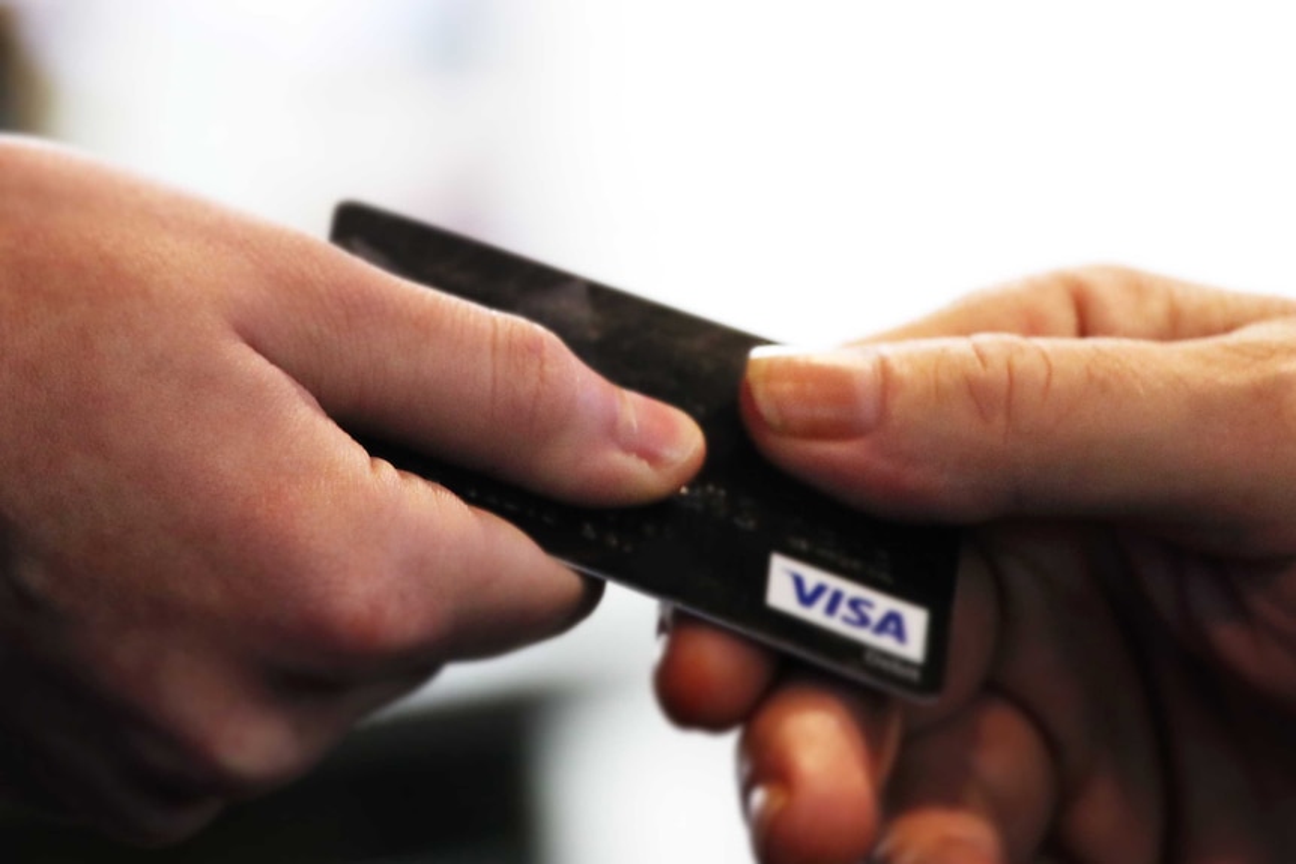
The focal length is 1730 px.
At what distance from the camera does the visa logo at 847,607 appear, in inches?
Answer: Roughly 8.0 in from the viewpoint.
So how far away from us is point 803,531 in this picture, in inches?
Answer: About 8.2 in.
i need the depth for point 325,541
(in inches)
Answer: Somewhere near 7.5 in.
Say the depth of point 791,523. (in inches)
Answer: 8.2 in.
need distance the visa logo at 847,607 to point 803,531
(in inches)
Answer: roughly 0.4 in
